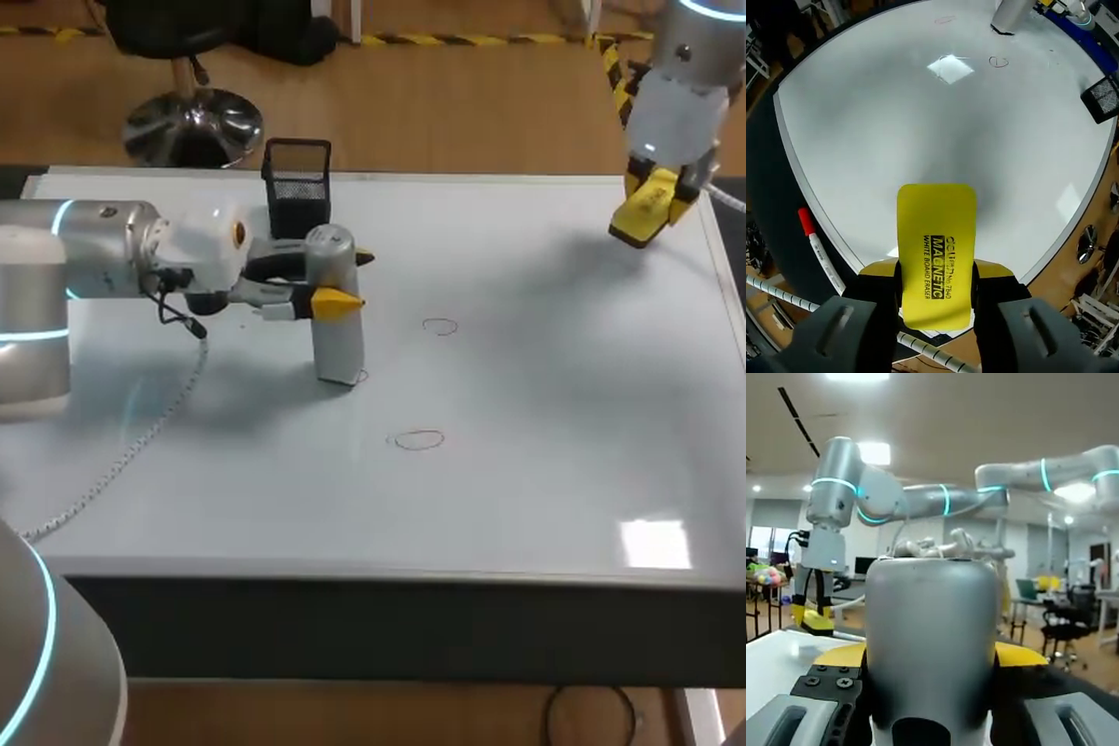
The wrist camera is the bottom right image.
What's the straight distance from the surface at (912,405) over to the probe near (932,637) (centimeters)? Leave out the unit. 254.7
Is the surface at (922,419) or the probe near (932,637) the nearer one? probe near (932,637)
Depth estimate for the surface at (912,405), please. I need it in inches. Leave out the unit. 79.1
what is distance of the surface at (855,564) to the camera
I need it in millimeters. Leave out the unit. 4666
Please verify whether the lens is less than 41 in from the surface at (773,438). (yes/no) No
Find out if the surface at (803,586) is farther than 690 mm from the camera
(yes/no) No
